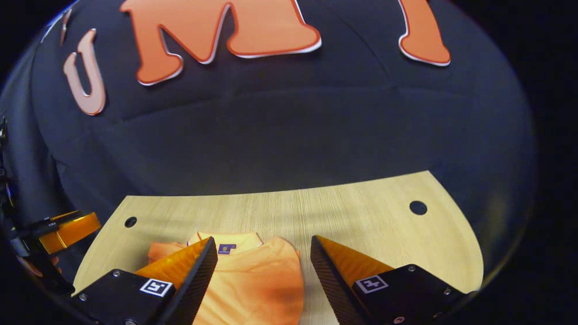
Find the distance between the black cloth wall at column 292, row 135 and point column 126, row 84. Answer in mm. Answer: Close to 425 mm.
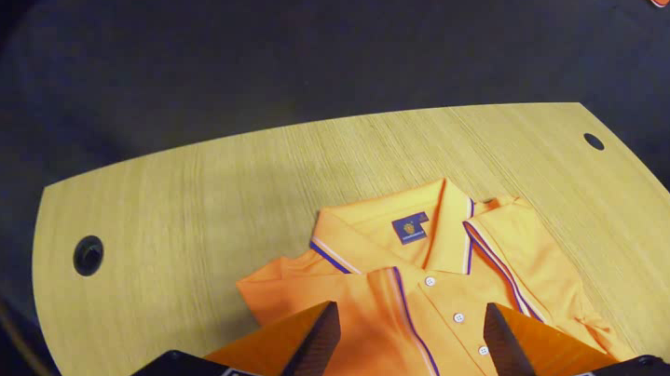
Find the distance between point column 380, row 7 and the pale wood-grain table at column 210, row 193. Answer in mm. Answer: Close to 297 mm.
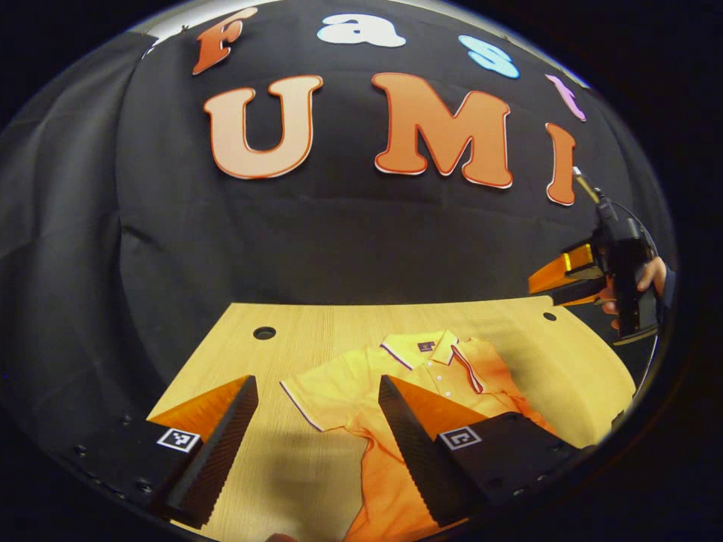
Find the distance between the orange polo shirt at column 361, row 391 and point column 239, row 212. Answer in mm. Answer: Close to 530 mm.
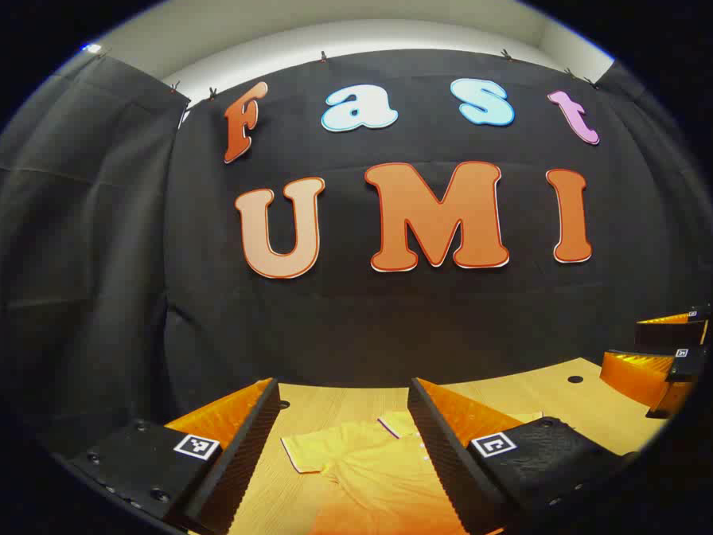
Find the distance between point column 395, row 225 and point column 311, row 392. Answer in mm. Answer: Close to 594 mm.
